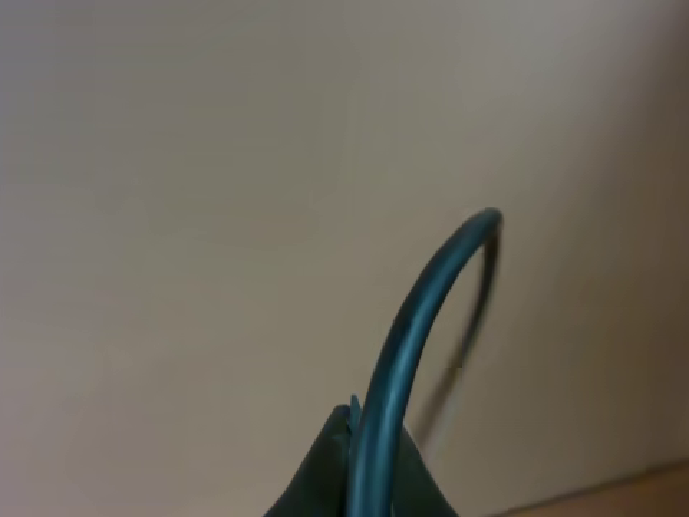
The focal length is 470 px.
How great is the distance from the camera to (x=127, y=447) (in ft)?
1.471

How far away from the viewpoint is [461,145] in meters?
0.347

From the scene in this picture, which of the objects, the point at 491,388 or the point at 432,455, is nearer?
the point at 491,388

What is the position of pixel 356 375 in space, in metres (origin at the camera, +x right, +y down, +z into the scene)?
(0.012, 0.112, 0.446)

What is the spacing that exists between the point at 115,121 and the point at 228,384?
0.242m

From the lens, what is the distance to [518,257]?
407 mm

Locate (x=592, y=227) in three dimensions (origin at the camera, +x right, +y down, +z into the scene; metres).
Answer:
(0.219, -0.027, 0.400)

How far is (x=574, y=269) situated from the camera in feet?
1.380

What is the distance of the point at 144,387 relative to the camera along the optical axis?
41.6cm

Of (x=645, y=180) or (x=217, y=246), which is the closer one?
(x=217, y=246)

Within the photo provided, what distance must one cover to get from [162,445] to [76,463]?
79 millimetres

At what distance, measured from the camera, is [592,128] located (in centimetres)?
35.6

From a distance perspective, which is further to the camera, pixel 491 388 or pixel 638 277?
pixel 491 388

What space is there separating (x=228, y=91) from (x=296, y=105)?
1.74 inches

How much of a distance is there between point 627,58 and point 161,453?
0.530 meters

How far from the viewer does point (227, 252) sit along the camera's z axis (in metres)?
0.362

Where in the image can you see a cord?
[405,323]

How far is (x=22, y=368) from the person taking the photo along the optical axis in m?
0.385
